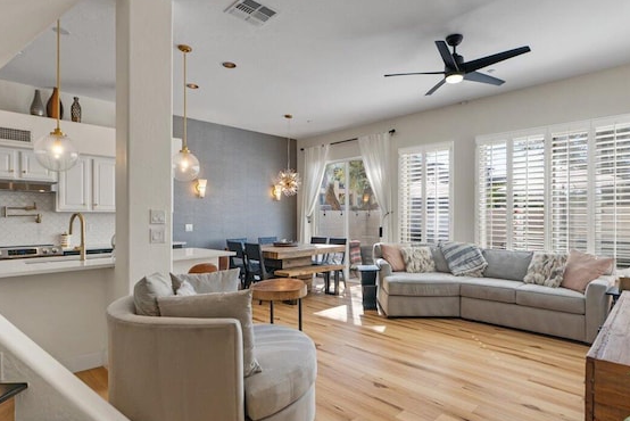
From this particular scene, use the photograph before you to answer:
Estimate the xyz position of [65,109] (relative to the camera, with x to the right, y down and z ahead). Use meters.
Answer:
(-3.40, -1.38, 5.03)

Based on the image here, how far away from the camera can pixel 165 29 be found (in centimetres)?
281

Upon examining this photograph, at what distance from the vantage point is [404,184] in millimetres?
6000

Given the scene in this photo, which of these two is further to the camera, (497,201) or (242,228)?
(242,228)

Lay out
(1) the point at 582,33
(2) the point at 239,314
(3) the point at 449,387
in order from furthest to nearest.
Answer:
(1) the point at 582,33
(3) the point at 449,387
(2) the point at 239,314

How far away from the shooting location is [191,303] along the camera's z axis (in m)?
1.79

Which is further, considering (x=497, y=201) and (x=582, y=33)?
(x=497, y=201)

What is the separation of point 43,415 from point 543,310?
13.6ft

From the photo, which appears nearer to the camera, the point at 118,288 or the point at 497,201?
the point at 118,288

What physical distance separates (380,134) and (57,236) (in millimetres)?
5138

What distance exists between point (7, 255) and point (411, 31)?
17.1 feet

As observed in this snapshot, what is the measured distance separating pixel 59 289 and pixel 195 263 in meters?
1.22

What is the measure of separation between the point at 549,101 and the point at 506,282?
241 cm

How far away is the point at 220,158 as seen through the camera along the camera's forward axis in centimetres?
661

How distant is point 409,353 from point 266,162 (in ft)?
16.7

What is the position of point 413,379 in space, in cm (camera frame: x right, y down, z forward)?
(78, 133, 273)

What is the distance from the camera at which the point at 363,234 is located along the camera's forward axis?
6.79m

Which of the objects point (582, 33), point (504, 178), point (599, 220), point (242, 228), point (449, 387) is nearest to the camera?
point (449, 387)

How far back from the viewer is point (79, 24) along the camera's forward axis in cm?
317

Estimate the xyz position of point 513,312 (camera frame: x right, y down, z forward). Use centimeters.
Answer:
(224, 114, 385)

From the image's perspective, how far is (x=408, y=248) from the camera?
495 cm

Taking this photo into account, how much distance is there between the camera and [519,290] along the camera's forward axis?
3794 millimetres

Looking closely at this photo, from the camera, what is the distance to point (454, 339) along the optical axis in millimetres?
3591
